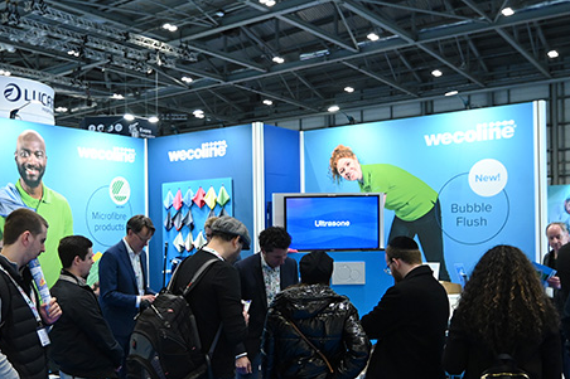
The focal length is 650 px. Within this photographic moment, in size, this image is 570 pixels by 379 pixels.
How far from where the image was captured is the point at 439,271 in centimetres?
639

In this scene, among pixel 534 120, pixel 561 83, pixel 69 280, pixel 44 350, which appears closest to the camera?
pixel 44 350

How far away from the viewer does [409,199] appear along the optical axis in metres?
7.60

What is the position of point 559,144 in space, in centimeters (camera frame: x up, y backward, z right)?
(116, -1845, 727)

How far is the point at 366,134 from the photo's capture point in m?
7.84

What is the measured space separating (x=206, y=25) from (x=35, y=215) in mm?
11000

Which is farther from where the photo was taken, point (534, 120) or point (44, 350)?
point (534, 120)

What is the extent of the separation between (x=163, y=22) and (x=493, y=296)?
1104cm

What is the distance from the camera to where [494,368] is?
8.52ft

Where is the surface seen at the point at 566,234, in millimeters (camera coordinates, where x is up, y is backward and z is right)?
(-379, -5455, 2230)

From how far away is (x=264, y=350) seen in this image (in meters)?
2.74

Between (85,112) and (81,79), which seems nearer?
(81,79)

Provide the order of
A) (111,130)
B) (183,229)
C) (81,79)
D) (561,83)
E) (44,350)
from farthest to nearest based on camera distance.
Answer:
(561,83), (81,79), (111,130), (183,229), (44,350)

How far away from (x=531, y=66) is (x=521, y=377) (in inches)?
625

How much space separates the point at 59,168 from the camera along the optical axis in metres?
7.54

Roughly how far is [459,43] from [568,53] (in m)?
3.03

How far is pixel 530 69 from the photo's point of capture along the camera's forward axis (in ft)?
56.0

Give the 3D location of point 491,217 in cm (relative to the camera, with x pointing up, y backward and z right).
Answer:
(-31, -711, 214)

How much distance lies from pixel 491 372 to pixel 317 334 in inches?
27.0

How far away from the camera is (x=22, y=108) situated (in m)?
7.82

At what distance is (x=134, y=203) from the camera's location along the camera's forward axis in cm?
853

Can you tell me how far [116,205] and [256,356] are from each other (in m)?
4.85

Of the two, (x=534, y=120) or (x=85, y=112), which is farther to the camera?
(x=85, y=112)
